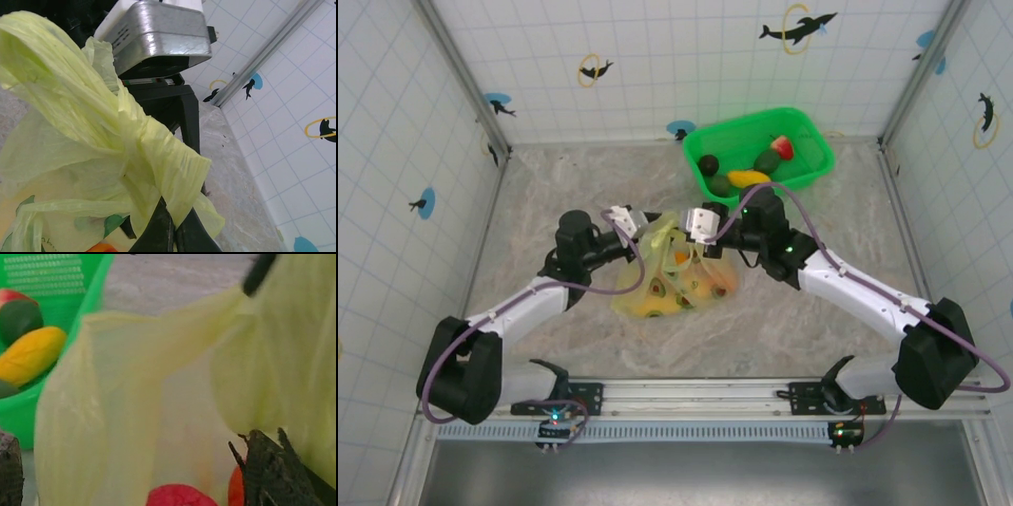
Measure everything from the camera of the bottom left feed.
Q: Along the approach vector, what's the offset from the TCP to the yellow fruit at (24, 356)?
A: That'd be 31.0cm.
Q: To grab the yellow fruit at (24, 356), do I steer left or right?
A: My answer: left.
